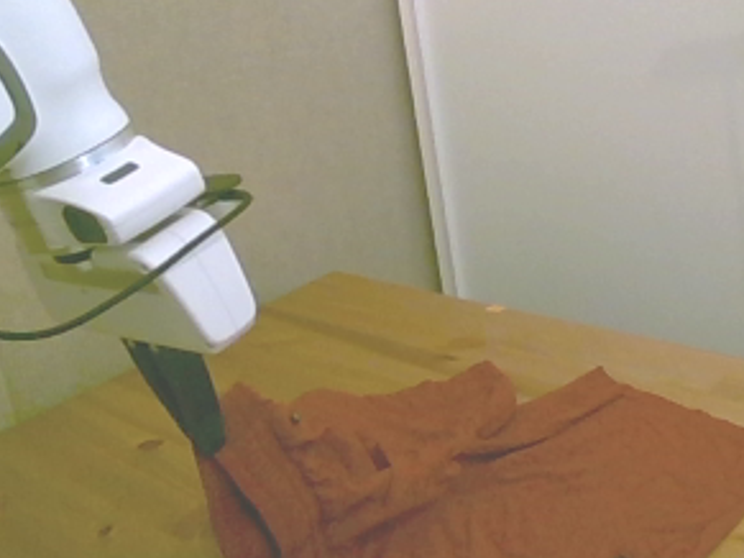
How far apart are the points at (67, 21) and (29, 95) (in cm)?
5.4
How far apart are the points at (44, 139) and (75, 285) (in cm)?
12.5
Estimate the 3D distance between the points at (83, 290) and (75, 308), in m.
0.029
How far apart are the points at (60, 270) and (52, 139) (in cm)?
12.7
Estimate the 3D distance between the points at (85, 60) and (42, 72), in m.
0.029
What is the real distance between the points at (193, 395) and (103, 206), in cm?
16.4
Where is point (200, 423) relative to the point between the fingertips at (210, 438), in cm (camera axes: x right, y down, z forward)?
-0.2, -1.5, -1.8
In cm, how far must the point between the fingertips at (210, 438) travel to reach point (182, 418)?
2.8
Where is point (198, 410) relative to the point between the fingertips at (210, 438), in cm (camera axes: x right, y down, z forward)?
-0.2, -2.4, -2.2
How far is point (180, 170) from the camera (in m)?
0.571
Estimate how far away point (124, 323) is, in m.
0.625
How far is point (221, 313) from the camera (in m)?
0.568
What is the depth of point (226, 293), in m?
0.572
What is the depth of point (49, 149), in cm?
56.1
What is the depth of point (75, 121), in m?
0.569
